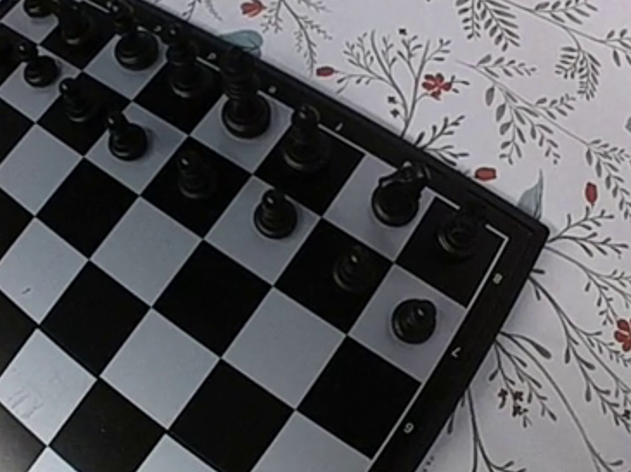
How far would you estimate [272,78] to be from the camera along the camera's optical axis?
239 millimetres

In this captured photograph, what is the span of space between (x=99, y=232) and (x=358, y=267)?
9.9 cm

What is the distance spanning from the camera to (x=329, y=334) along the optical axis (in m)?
0.204

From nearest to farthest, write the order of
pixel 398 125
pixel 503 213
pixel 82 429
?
pixel 82 429
pixel 503 213
pixel 398 125

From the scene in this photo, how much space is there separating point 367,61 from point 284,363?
142 mm

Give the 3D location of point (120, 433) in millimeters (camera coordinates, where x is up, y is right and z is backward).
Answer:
(-70, -67, -190)

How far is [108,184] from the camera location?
22.1cm

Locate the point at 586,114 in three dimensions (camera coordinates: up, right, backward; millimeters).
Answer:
(55, 129, -255)

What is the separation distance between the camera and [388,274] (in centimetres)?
21.2

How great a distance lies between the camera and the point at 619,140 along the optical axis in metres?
0.251

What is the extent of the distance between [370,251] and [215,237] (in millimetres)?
57

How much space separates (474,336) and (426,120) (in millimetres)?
98

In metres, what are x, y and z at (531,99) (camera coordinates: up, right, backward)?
(0.062, 0.101, -0.257)

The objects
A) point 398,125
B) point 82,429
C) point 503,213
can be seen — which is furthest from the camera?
point 398,125

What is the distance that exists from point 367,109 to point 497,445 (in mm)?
149

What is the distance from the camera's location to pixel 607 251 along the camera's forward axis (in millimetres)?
233

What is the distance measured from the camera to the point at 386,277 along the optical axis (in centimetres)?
21.1

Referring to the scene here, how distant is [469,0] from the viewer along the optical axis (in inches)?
10.85

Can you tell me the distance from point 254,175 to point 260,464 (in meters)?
0.106

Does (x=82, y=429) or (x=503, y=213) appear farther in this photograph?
(x=503, y=213)

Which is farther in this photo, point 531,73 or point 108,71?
point 531,73

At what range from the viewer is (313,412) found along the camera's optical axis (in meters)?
0.195

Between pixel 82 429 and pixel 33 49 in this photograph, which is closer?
pixel 82 429
